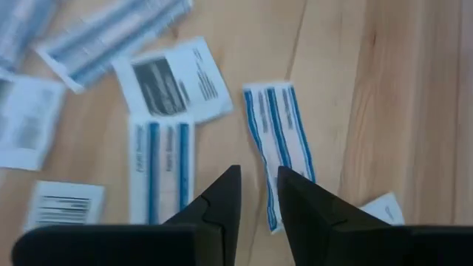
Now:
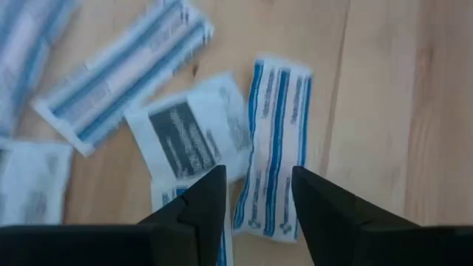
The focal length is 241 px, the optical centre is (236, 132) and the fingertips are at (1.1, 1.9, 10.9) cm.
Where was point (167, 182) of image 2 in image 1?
[143, 118]
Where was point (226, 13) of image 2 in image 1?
out of view
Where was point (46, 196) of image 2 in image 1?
[40, 123]
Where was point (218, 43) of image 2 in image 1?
[197, 14]
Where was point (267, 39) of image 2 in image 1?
[238, 14]
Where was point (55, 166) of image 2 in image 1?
[50, 99]
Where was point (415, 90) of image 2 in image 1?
[359, 66]
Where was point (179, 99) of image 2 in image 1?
[160, 55]
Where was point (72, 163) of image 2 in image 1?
[64, 99]
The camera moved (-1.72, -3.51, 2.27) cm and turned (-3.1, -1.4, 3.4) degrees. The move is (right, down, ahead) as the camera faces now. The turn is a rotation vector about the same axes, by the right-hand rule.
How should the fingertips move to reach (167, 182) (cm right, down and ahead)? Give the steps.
Match in image 1: (143, 118)
Lens distortion: small
Corrected for the turn = (143, 118) rotated by (3.1, 1.4, -3.4) degrees = (148, 110)
Disparity in y = 110 − 182 = -72 px
Pixels from centre = 110 − 132 = -22 px
Depth = (focal length × move down − pixels from centre × move ahead) ÷ disparity = (241 × (-3.51) − (-22) × 2.27) ÷ (-72) = (-845.91 − (-49.94)) ÷ (-72) = -795.97 ÷ (-72) = 11.1 cm
Right of the camera = (x − centre x) × depth ÷ focal length = (167 − 236) × 11.1 ÷ 241 = -3.2 cm
Down from the camera = (y − centre y) × depth ÷ focal length = (182 − 132) × 11.1 ÷ 241 = 2.3 cm
Offset = (right, down, depth) − fingertips = (-3.2, 2.3, 11.1) − (1.1, 1.9, 10.9) = (-4.3, 0.4, 0.2) cm
Between the fingers? maybe
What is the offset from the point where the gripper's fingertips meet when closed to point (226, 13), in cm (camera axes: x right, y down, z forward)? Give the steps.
Match in image 1: out of view, so can't triangulate
Estimated depth ≈ 13.0 cm
Right of the camera = (x − centre x) × depth ÷ focal length = (226 − 236) × 13.0 ÷ 241 = -0.5 cm
Down from the camera = (y − centre y) × depth ÷ focal length = (13 − 132) × 13.0 ÷ 241 = -6.4 cm
Offset = (right, down, depth) − fingertips = (-0.5, -6.4, 13.0) − (1.1, 1.9, 10.9) = (-1.6, -8.3, 2.1) cm
Between the fingers? no
